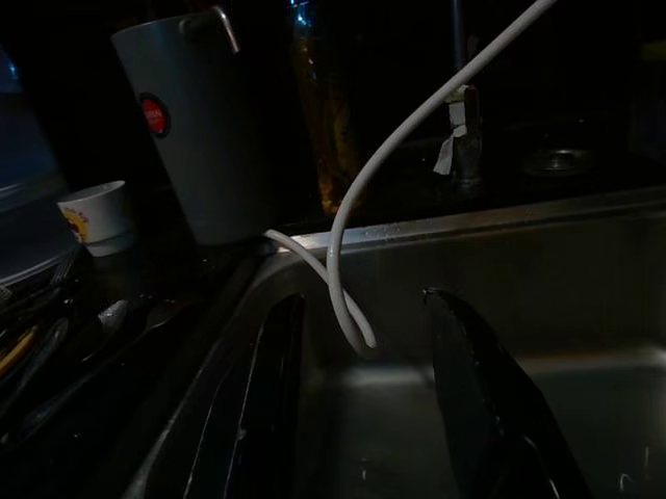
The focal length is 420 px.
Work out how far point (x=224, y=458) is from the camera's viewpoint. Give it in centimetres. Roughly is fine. The camera is 6 cm from point (x=224, y=458).
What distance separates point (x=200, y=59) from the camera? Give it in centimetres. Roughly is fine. It's about 41 cm away.
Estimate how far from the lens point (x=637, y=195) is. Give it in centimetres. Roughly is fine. It's roughly 43 cm from the lens.
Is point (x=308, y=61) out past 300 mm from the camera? Yes.
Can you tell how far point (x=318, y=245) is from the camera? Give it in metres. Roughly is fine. Close to 0.49 m.
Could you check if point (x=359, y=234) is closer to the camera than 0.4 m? No.
